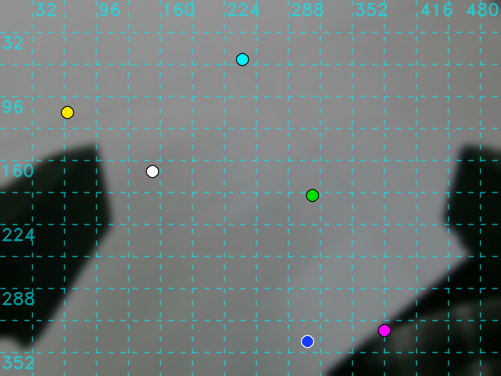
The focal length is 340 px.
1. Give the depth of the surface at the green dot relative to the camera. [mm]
213 millimeters
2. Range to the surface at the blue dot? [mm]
169 millimeters
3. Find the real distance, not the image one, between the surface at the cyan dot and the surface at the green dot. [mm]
127 millimeters
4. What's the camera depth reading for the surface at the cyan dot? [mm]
267 millimeters
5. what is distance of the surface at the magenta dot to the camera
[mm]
195 millimeters
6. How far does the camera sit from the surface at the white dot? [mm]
207 millimeters
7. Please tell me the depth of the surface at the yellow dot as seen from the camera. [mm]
222 millimeters
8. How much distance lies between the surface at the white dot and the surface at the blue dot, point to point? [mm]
129 millimeters
